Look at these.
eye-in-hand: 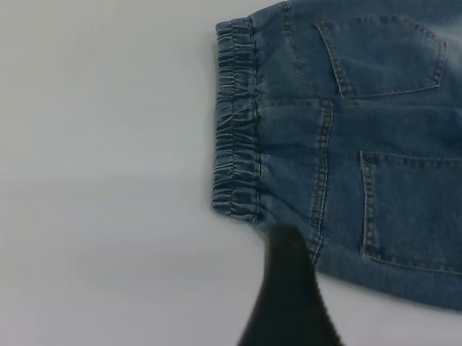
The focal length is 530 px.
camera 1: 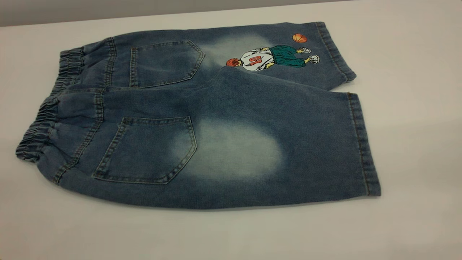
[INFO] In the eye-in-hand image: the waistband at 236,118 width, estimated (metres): 0.041
